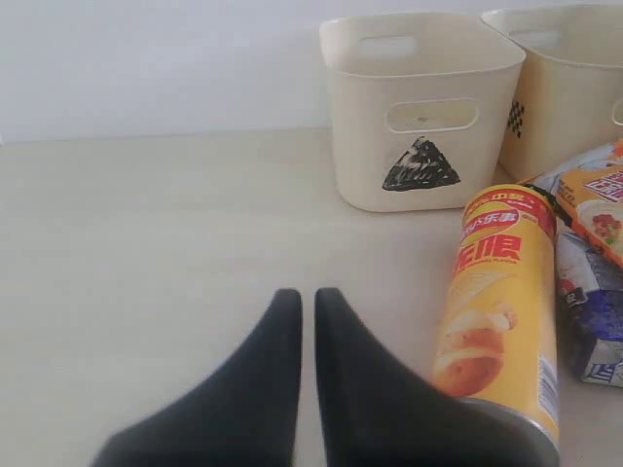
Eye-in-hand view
Estimate depth: the yellow tube near (501, 311).
[A] 10.5 inches
[B] 22.2 inches
Answer:
A
